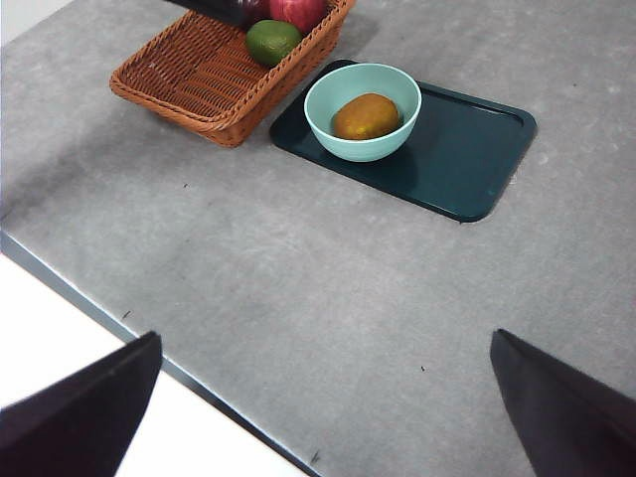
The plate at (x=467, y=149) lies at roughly 47.8cm from the camera.
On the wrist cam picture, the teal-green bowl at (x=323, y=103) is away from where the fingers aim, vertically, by 3.1cm up.
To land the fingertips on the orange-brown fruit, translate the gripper 4.1cm to the right, 2.1cm up and 37.2cm forward.
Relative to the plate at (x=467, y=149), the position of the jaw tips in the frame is lower.
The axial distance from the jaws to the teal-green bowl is 40.8cm.
